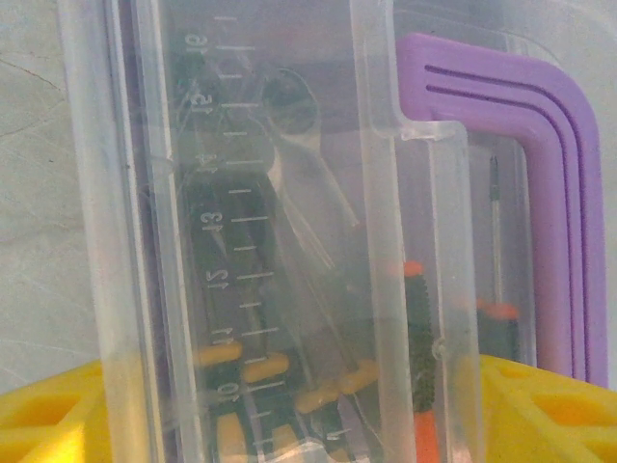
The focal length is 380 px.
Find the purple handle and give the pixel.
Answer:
(563,193)

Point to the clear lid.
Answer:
(241, 193)

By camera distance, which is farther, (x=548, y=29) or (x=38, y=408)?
(x=548, y=29)

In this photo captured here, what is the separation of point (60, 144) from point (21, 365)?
0.10m

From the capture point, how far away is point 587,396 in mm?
70

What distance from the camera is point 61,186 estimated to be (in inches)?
6.40

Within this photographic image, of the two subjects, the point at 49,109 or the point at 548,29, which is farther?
the point at 548,29

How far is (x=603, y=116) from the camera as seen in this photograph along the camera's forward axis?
0.23 m

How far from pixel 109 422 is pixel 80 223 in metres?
0.12

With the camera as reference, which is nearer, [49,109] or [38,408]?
[38,408]

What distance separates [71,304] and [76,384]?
0.357 ft

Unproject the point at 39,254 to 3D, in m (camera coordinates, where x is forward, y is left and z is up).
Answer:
(0.162, 0.114, -0.009)

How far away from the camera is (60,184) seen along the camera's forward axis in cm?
16.3

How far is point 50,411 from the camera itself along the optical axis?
71mm

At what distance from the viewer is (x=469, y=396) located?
0.09 metres

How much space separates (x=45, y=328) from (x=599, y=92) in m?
0.33

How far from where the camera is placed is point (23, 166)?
0.521ft

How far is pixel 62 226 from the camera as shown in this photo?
16.4cm

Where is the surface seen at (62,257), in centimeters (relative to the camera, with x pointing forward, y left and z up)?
(16.4, 10.5, -1.1)
